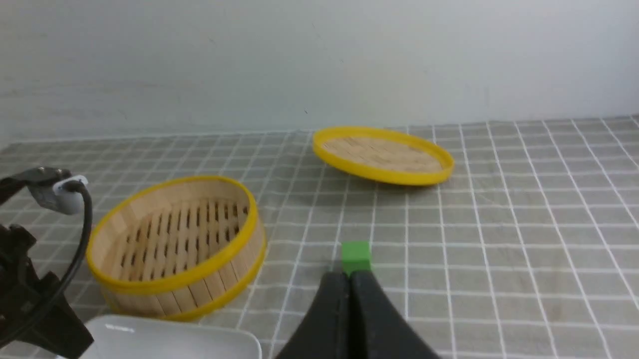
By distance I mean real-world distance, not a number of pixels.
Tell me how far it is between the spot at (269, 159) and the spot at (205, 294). The segment joining the spot at (269, 159) and the spot at (205, 294) has a length of 14.5 inches.
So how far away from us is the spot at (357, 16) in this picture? Seen from the camera, the spot at (357, 16) lies at a depth of 31.0 inches.
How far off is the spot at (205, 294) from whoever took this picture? The spot at (205, 294) appears at a camera distance of 21.4 inches.
